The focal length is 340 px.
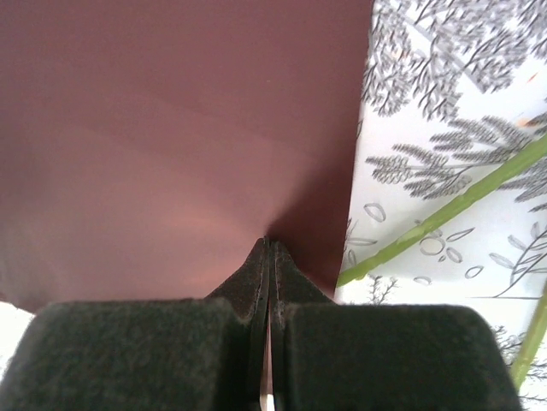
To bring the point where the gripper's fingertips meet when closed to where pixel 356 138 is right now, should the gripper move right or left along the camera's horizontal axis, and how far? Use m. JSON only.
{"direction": "right", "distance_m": 0.031}

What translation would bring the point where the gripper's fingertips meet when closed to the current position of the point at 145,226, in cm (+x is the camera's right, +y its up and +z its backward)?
(-6.5, 0.8, -2.3)

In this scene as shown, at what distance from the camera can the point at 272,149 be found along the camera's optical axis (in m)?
0.13

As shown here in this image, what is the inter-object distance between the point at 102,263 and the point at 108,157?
0.07 m

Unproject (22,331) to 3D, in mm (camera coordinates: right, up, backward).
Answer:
(-203, -103, -268)

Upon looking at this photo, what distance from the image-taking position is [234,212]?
0.494 ft

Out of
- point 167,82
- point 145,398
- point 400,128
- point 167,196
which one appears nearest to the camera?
point 145,398

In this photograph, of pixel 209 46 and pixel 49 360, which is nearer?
pixel 49 360

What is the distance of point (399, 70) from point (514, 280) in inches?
3.35

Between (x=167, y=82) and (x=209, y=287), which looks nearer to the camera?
(x=167, y=82)

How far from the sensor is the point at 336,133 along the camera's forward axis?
12.2 centimetres

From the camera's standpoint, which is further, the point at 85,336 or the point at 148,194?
the point at 148,194

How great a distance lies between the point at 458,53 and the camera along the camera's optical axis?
100 millimetres

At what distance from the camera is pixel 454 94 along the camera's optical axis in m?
0.10

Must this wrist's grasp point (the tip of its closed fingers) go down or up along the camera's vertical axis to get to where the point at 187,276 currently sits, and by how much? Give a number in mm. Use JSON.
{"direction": "down", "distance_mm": 19}

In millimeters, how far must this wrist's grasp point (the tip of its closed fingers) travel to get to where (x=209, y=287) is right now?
47

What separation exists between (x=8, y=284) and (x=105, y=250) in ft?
0.37

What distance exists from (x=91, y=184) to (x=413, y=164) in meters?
0.15

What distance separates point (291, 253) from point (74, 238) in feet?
0.43

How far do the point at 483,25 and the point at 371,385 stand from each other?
10.7cm

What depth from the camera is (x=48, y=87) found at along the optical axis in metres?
0.16

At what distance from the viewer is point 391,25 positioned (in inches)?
4.07

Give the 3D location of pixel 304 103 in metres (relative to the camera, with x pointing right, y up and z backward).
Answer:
(0.011, 0.037, -0.122)

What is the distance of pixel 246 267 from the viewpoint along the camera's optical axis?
0.11 m

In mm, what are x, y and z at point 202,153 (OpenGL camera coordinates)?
(-31, 22, -145)

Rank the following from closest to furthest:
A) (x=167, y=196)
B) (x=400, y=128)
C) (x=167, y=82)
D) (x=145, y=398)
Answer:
(x=145, y=398), (x=400, y=128), (x=167, y=82), (x=167, y=196)

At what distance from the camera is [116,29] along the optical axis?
0.442 ft
